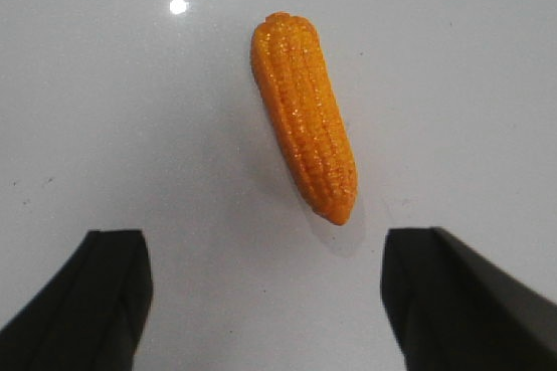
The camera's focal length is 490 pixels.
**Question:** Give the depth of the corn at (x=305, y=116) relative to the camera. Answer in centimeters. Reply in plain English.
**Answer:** The distance from the camera to the corn at (x=305, y=116) is 29.3 cm.

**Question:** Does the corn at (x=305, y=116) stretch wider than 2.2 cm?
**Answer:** yep

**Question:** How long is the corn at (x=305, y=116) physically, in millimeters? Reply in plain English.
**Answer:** The maximum extent of the corn at (x=305, y=116) is roughly 137 mm.

